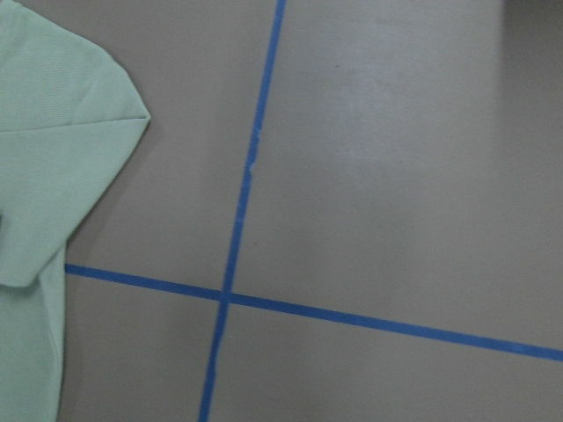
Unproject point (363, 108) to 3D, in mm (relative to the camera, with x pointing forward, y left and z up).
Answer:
(437, -87, 109)

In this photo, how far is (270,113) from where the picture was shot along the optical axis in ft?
1.453

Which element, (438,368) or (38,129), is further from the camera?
(38,129)

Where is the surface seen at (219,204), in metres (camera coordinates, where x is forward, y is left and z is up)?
(0.426, 0.066, 0.006)

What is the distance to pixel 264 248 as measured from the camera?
1.358ft

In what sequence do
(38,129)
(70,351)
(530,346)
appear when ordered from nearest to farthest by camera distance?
(530,346) < (70,351) < (38,129)

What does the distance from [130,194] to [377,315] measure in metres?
0.283

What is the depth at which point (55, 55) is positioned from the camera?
47.3 centimetres

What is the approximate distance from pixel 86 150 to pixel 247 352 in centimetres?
27.4

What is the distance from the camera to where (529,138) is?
419 mm

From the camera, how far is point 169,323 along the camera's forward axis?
0.404 meters

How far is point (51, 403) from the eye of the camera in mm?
394

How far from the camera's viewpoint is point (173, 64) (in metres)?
0.462

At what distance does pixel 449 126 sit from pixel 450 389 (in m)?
0.260

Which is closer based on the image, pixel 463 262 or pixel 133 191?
pixel 463 262

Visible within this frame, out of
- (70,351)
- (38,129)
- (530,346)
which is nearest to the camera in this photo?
(530,346)

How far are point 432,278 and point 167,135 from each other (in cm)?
31.4

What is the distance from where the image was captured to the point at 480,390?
375 mm

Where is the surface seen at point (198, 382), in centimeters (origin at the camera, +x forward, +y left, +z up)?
(39.1, 8.1, -16.7)

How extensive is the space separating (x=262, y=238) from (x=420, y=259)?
0.159 m

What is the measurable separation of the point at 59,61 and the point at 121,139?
0.433ft

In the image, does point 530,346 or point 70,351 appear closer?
point 530,346

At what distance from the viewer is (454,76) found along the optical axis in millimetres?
438
